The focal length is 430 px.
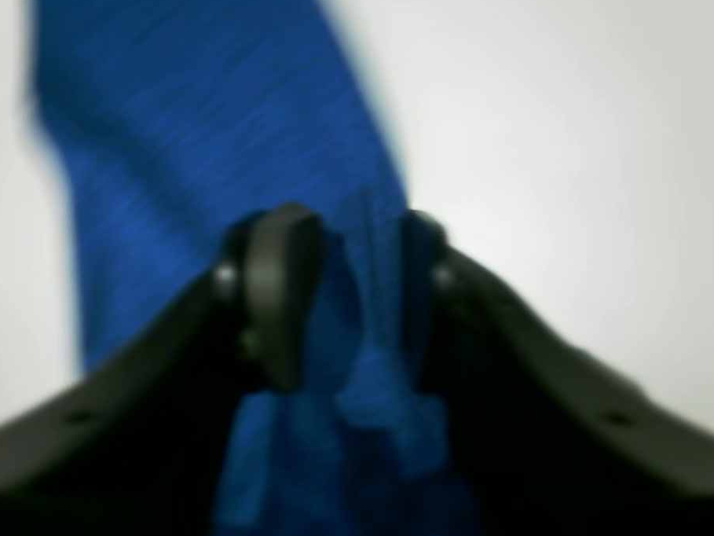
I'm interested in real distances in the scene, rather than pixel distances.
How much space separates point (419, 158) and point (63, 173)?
12.4 cm

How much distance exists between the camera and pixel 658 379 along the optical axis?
0.314ft

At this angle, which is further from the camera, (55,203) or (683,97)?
(55,203)

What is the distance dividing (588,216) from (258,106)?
0.100 meters

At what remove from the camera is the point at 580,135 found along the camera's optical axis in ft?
0.346

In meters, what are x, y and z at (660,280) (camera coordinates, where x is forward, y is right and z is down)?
(0.097, 0.071, 0.003)

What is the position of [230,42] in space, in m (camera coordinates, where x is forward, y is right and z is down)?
(0.139, -0.040, -0.072)

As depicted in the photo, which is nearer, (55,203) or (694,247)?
(694,247)

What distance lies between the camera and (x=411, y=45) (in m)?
0.120

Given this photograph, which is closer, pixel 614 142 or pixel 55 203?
pixel 614 142

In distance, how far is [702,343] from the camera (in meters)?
0.094

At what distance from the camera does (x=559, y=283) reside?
0.340 feet

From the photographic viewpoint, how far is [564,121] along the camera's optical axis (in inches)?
4.20

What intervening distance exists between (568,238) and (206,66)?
0.122m

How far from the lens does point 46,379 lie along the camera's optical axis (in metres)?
0.147

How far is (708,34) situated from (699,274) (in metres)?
0.058

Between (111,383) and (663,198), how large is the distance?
118 millimetres

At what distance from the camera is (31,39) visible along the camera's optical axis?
0.162 m

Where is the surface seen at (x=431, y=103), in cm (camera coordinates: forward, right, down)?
(11.7, 2.1, -4.5)

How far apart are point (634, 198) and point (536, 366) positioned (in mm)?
63

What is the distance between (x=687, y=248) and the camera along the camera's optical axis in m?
0.096
